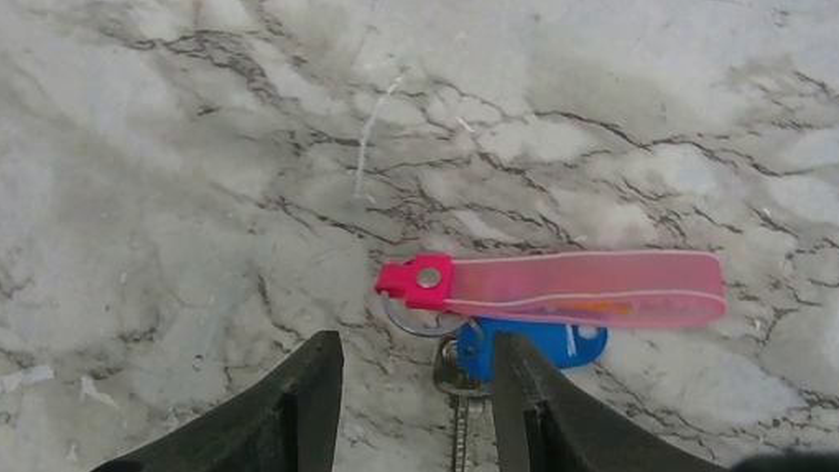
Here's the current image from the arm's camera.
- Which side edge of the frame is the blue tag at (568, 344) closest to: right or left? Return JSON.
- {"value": "right"}
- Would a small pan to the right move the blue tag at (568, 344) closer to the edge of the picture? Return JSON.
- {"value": "no"}
